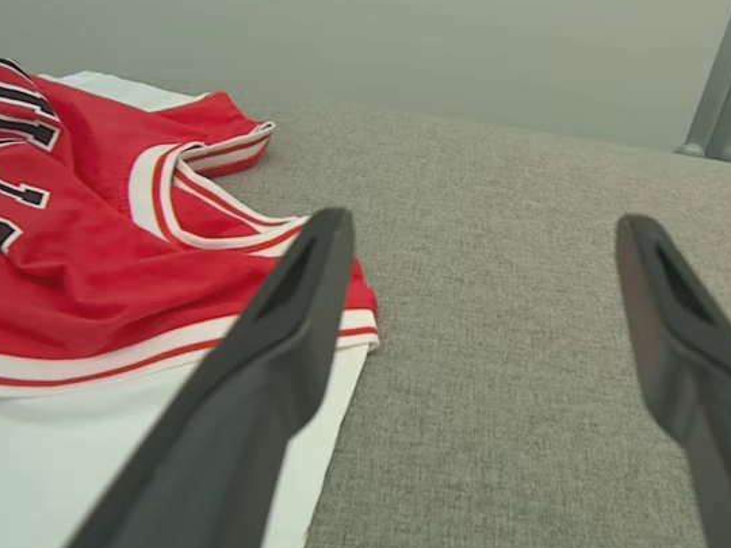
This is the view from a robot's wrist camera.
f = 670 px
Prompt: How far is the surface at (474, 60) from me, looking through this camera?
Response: 63.5 cm

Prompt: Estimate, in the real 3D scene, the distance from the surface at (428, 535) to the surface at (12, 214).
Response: 18.3 cm

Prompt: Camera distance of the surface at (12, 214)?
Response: 25.3 cm

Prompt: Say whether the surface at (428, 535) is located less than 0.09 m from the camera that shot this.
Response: No

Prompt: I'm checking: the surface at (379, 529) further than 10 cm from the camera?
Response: Yes

